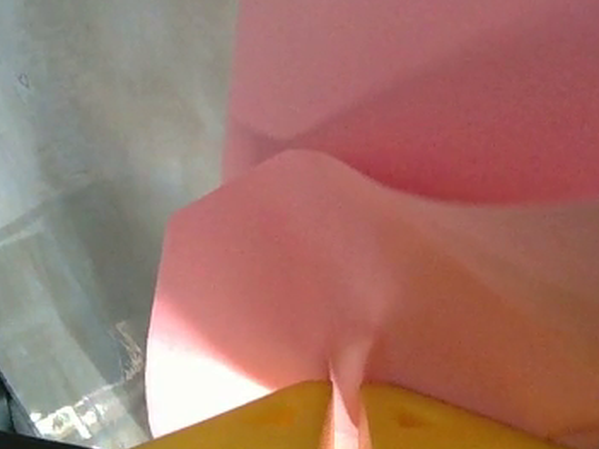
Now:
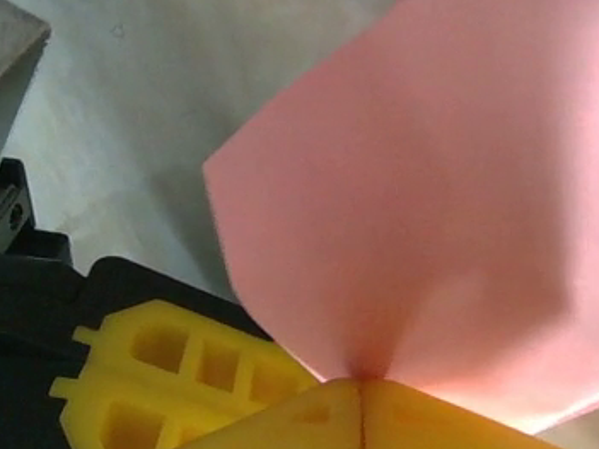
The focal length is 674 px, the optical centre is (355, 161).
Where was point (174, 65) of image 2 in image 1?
[71, 124]
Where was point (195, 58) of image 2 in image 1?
[87, 123]
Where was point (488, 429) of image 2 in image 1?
on the gripper
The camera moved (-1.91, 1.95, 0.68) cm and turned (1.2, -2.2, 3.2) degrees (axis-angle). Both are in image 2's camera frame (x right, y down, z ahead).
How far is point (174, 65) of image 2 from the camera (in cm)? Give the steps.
In image 1: (71, 124)
Lens distortion: small
Without the rotation = (71, 124) rotated by (-1.2, 2.2, -3.2) degrees = (100, 154)
Parallax in y = 154 − 65 = 89 px
Pixels from centre = 154 − 161 = -7 px
Depth = (focal length × move down − pixels from centre × move ahead) ÷ parallax = (674 × 1.95 − (-7) × 0.68) ÷ 89 = (1314.3 − (-4.76)) ÷ 89 = 1319.06 ÷ 89 = 14.8 cm
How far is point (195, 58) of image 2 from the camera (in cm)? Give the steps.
In image 1: (87, 123)
Lens distortion: small
Without the rotation = (87, 123) rotated by (-1.2, 2.2, -3.2) degrees = (115, 152)
Parallax in y = 152 − 58 = 94 px
Pixels from centre = 152 − 161 = -9 px
Depth = (focal length × move down − pixels from centre × move ahead) ÷ parallax = (674 × 1.95 − (-9) × 0.68) ÷ 94 = (1314.3 − (-6.12)) ÷ 94 = 1320.42 ÷ 94 = 14.0 cm
